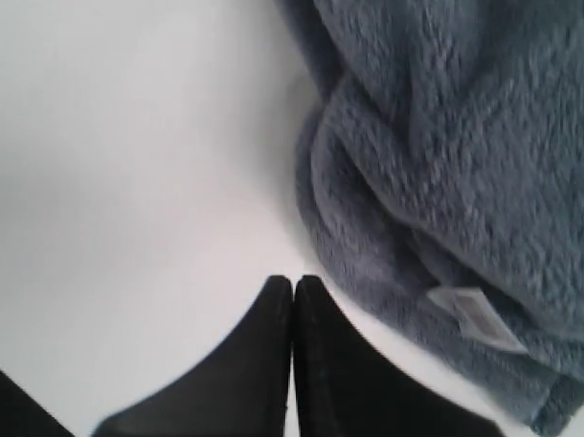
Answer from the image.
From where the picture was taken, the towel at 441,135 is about 134 mm away.
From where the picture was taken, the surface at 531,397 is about 228 mm away.
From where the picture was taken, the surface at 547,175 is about 130 mm away.
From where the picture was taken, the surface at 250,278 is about 222 mm away.
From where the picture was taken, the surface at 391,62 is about 152 mm away.
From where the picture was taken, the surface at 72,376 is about 227 mm away.
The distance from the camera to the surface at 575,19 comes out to 122 mm.
